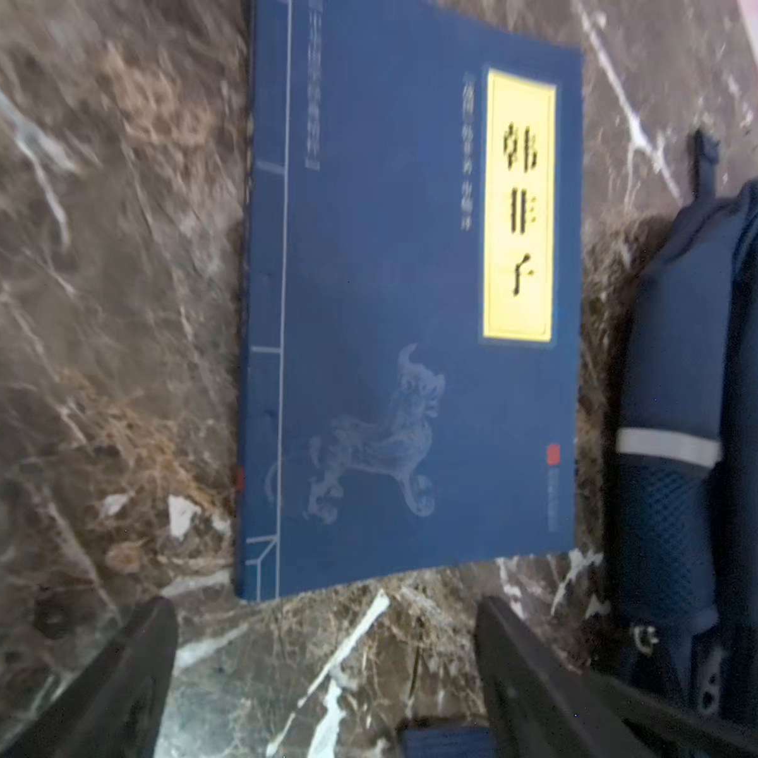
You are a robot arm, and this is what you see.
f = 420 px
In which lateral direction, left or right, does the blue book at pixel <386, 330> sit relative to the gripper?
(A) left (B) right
(B) right
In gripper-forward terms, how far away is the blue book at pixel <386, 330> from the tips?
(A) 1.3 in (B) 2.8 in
(B) 2.8 in
